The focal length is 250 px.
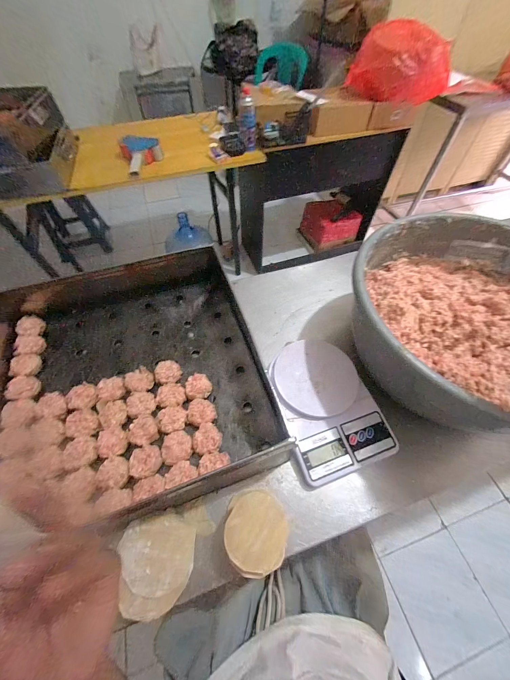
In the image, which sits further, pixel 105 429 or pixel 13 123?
pixel 13 123

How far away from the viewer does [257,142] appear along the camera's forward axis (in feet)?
3.638

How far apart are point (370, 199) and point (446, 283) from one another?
54.33 inches

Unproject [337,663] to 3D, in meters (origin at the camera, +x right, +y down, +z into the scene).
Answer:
(0.116, 0.454, 0.353)

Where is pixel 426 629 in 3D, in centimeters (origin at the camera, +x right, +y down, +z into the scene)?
(57.4, 96.9, 84.3)

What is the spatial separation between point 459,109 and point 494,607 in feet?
6.721

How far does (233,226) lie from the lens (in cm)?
145.0

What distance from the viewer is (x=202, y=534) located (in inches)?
13.00

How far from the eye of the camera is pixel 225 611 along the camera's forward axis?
0.391 metres

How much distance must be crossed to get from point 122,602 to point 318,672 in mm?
292

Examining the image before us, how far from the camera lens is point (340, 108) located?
112.5cm

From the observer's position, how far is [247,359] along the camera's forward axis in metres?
0.451

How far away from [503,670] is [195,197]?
312.7 centimetres

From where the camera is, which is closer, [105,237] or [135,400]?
[135,400]

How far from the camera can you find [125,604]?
27.6 centimetres

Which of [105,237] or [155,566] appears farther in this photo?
[105,237]

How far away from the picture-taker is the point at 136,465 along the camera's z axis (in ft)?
1.120

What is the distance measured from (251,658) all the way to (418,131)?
2563mm

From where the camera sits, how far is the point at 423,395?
38.6 centimetres

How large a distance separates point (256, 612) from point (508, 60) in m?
2.506

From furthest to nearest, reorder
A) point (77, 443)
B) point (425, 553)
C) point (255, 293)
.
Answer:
point (425, 553), point (255, 293), point (77, 443)

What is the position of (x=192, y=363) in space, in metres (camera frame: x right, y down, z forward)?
(-0.113, 0.043, 0.457)

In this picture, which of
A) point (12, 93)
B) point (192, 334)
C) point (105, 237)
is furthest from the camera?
point (105, 237)
